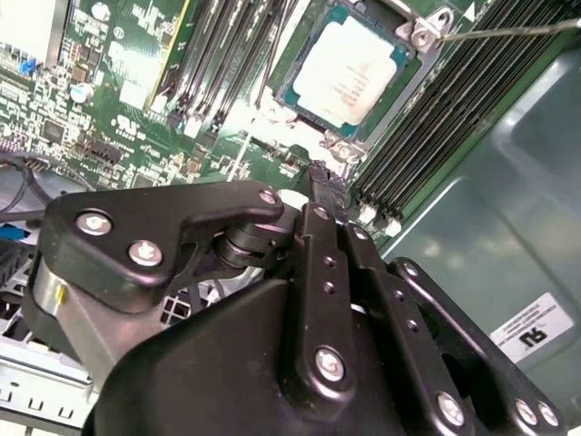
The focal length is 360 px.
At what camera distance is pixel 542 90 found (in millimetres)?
190

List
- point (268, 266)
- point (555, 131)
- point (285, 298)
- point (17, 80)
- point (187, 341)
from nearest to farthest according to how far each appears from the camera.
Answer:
point (187, 341) < point (285, 298) < point (268, 266) < point (555, 131) < point (17, 80)

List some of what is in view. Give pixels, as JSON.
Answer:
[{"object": "thin wire lever", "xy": [508, 32]}]

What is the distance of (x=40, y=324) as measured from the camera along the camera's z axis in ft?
0.254

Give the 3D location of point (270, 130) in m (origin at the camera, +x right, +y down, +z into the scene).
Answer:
(-0.011, -0.049, 0.206)

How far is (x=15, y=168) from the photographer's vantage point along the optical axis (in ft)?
0.738

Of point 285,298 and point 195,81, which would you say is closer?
point 285,298

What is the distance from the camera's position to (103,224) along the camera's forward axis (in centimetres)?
7.1

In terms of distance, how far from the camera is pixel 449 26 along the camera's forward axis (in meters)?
0.178

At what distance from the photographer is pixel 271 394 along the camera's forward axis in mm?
60

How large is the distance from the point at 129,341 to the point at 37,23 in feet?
0.608

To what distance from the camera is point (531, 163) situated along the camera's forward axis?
0.174m

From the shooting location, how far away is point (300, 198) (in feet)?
0.469

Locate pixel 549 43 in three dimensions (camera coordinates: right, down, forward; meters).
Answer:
(0.131, -0.087, 0.179)

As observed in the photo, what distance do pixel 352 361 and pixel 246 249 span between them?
5.3cm

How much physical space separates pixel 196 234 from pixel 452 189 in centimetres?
17.7

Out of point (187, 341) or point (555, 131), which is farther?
point (555, 131)

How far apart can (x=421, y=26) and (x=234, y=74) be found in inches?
3.80
